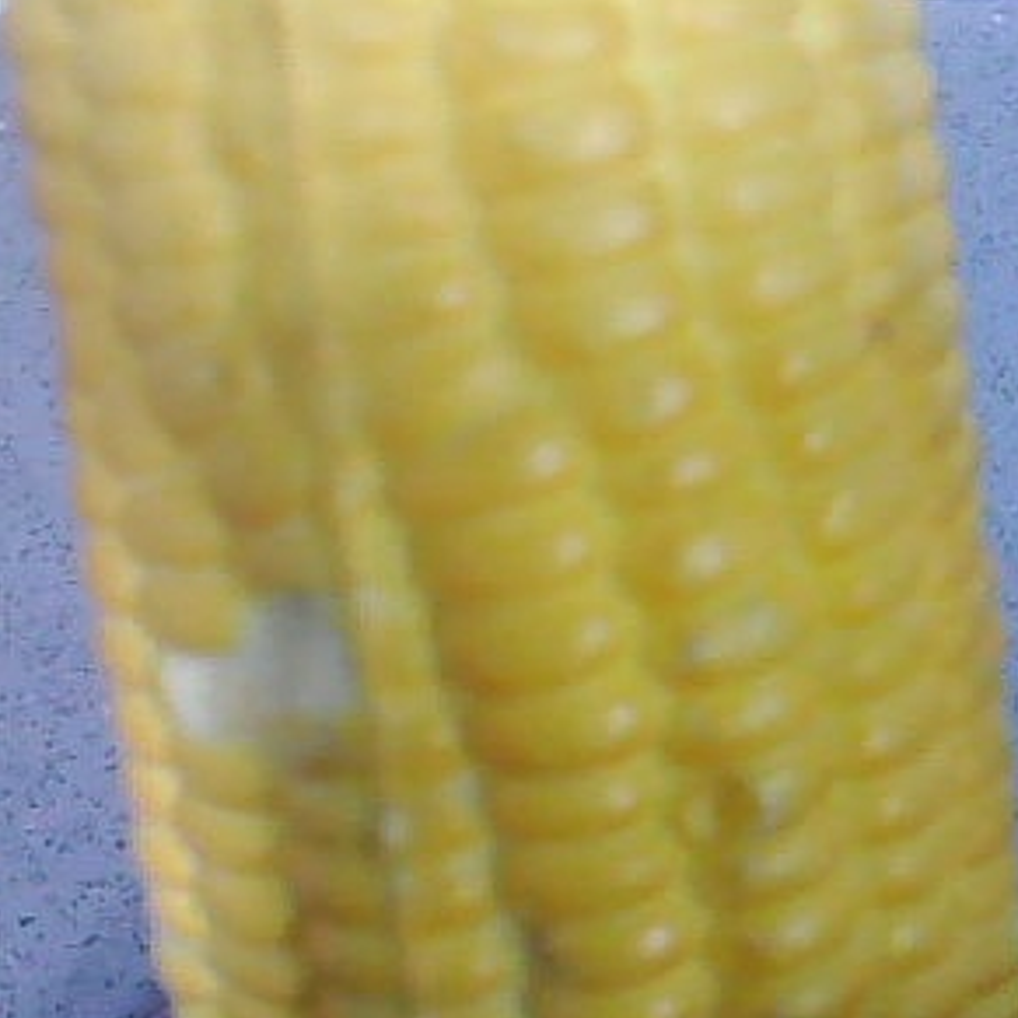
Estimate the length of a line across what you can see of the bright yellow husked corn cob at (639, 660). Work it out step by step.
Real size ≈ 4.6 cm
Endpoints: (122, 733), (995, 611)
Size in pixels = √((995 - 122)² + (733 - 611)²) = 881 px
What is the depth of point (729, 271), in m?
0.080
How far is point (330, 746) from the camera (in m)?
0.084
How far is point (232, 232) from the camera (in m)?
0.078
